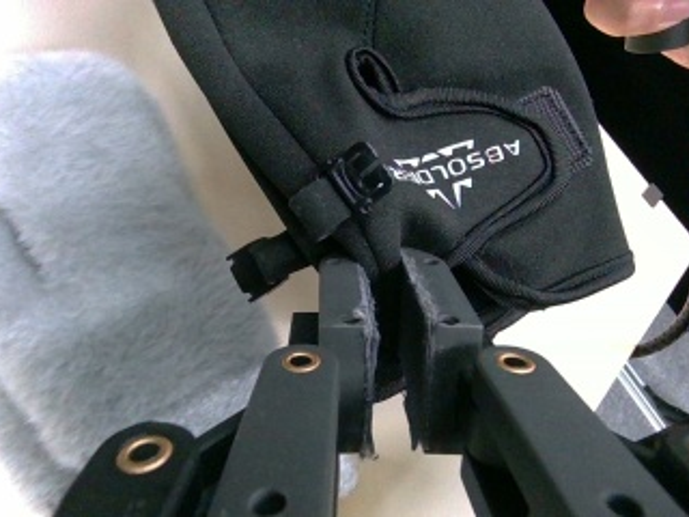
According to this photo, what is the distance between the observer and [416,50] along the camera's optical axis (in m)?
0.120

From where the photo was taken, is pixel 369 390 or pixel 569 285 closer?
pixel 369 390

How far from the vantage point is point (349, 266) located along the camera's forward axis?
9.5 cm

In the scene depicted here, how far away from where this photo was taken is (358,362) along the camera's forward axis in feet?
0.255

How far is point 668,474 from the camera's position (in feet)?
0.185

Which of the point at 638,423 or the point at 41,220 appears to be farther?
the point at 638,423

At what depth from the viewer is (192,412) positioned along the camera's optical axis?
0.530 feet

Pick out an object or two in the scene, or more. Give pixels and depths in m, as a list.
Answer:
- grey fuzzy glove (76, 281): 0.162 m

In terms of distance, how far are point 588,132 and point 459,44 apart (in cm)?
4.9

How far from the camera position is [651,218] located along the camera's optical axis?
0.534m

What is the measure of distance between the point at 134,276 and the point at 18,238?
0.046 meters

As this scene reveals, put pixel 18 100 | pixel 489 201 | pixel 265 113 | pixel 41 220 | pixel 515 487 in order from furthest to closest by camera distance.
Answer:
pixel 18 100
pixel 41 220
pixel 489 201
pixel 265 113
pixel 515 487

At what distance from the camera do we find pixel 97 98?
0.658ft

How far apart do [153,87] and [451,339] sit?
22.0 cm

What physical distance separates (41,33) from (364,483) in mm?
268

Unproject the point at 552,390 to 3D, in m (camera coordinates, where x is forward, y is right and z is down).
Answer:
(0.065, 0.029, 0.019)

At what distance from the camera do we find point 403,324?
9.5cm

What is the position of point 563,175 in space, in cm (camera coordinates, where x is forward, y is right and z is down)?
(12.9, 6.0, -2.3)
